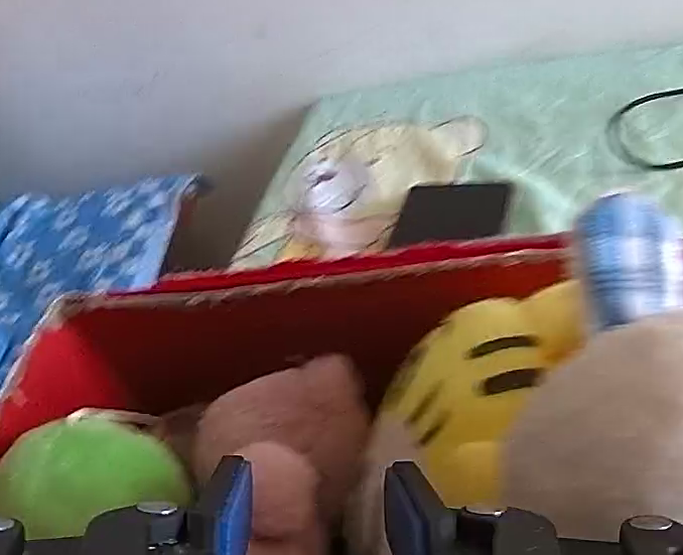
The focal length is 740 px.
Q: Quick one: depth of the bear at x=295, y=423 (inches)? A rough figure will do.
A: 9
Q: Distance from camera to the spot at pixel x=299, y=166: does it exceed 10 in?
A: yes
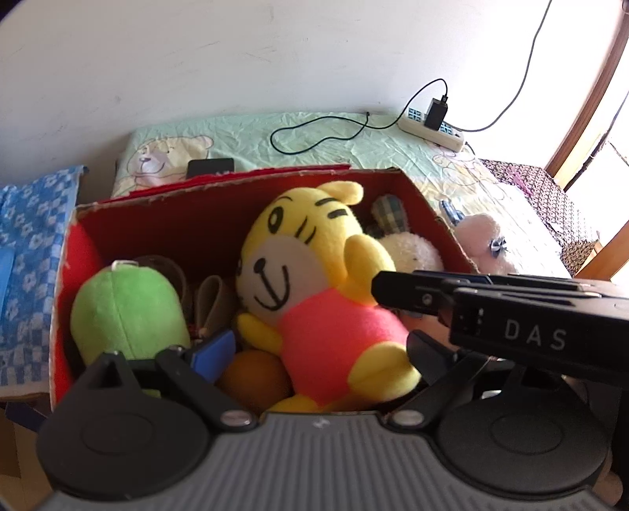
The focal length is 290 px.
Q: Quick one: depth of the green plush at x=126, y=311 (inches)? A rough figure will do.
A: 5
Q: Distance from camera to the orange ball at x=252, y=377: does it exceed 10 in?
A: no
